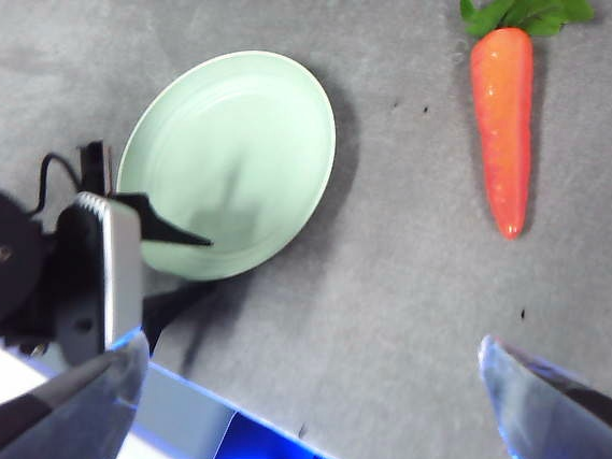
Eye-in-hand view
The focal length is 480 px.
(1) From the camera's view, which way would the carrot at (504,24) have to be slid to move it toward the gripper, right or left?
A) right B) left
Solution: B) left
(2) Reading the photo left to right like a line of English text, do you come to the carrot after or before the photo's centre?
A) before B) after
Solution: B) after
